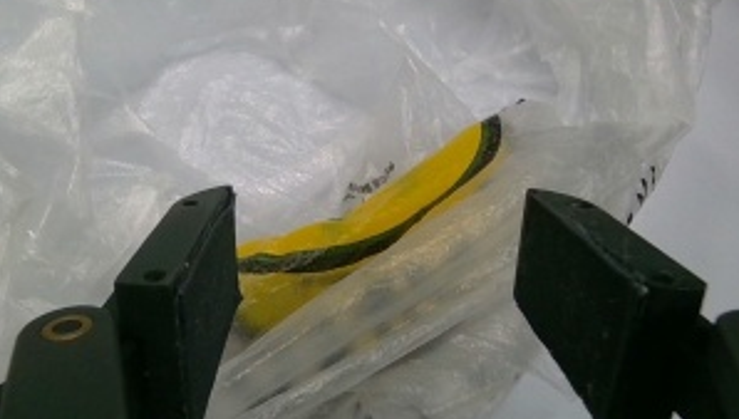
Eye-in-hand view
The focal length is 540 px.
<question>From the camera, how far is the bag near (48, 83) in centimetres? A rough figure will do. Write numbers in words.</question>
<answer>Fifteen centimetres.</answer>
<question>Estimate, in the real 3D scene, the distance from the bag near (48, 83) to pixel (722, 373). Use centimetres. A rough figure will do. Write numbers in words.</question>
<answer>Sixteen centimetres.</answer>
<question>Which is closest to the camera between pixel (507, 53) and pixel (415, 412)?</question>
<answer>Pixel (415, 412).</answer>
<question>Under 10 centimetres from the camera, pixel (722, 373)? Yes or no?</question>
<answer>Yes.</answer>
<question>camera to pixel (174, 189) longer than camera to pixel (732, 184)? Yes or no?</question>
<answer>No.</answer>
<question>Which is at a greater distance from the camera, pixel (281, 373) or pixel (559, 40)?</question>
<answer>Pixel (559, 40).</answer>
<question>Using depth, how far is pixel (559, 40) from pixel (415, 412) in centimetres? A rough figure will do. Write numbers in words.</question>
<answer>Eighteen centimetres.</answer>
